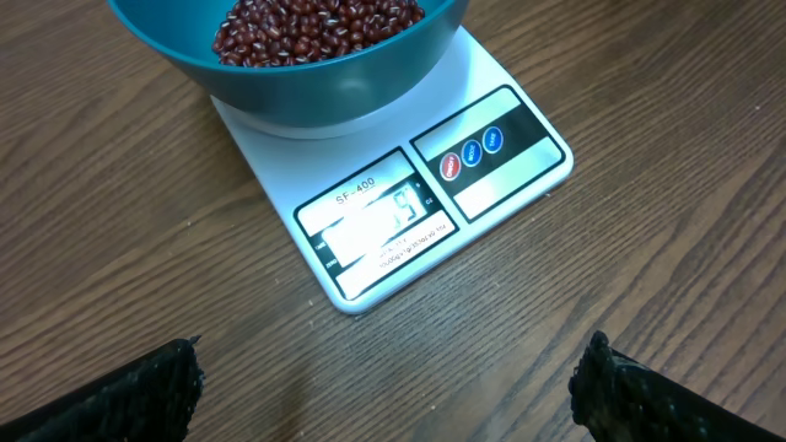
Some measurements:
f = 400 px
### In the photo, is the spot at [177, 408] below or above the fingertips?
Below.

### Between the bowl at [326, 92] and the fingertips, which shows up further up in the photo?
The bowl at [326, 92].

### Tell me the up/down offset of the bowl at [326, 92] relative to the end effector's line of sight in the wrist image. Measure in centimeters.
Up: 5.0 cm.

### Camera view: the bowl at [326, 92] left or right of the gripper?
Left.

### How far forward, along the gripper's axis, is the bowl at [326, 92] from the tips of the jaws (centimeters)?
8.5 cm.

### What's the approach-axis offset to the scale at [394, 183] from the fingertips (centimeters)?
12.7 cm.

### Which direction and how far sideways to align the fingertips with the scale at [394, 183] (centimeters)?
Right: 0.1 cm.

